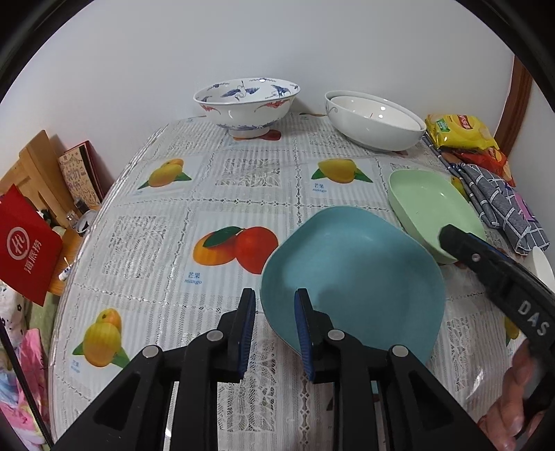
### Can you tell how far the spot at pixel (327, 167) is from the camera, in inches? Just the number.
10.4

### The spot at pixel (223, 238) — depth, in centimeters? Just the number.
20.9

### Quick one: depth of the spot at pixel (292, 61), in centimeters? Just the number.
31.8

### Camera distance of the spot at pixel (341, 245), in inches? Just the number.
7.3

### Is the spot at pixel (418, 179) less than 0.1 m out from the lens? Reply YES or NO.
NO

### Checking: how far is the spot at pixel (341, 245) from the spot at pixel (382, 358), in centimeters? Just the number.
12.9

